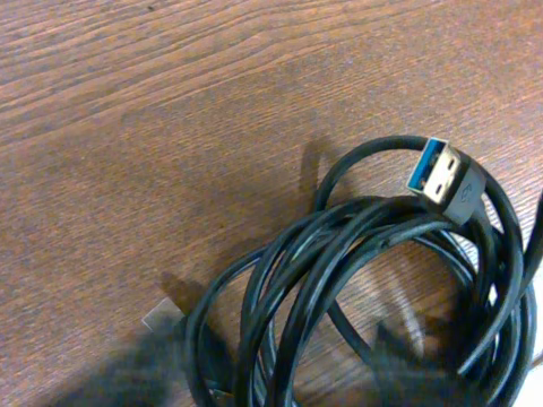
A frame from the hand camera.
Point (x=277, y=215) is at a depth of 16 centimeters.
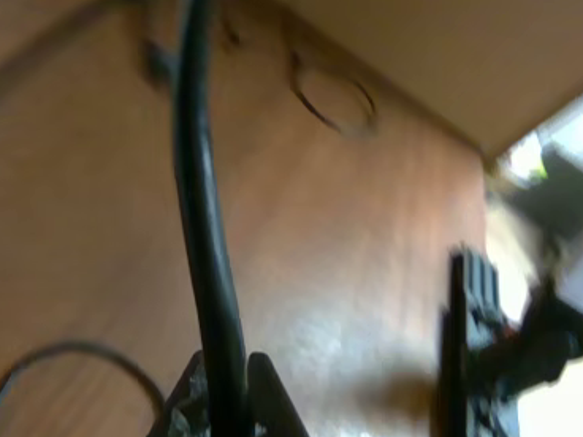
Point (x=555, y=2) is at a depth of 82 centimeters.
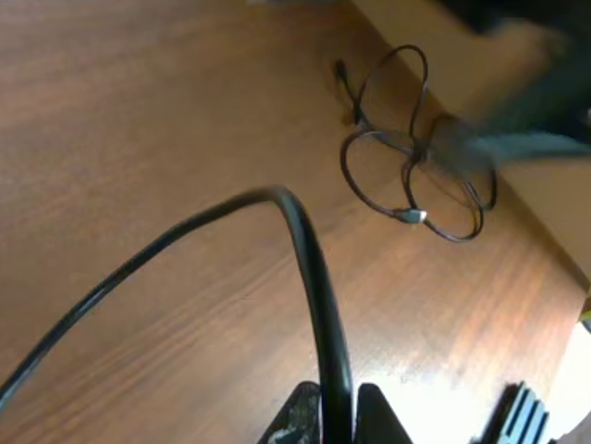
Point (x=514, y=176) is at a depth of 91 centimeters.
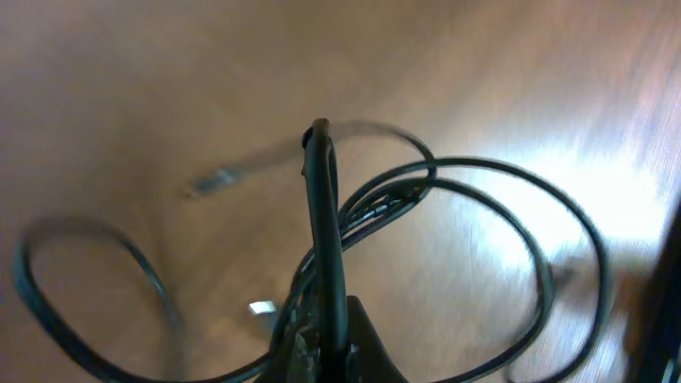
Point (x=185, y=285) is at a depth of 26 centimeters.
